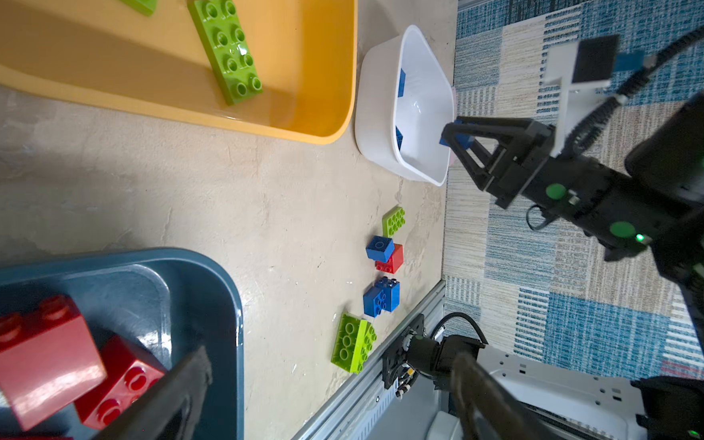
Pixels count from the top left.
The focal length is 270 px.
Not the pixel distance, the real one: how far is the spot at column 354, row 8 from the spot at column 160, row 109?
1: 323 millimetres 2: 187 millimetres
2
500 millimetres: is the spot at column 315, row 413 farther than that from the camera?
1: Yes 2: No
2
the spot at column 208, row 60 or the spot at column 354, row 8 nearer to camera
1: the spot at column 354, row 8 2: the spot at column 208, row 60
2
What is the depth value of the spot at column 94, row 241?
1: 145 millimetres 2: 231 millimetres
1
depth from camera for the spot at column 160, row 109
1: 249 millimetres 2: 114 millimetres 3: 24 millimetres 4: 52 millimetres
2
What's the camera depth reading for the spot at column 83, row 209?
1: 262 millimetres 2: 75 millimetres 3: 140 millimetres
3
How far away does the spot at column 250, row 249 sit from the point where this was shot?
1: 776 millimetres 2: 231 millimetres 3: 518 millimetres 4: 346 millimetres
2
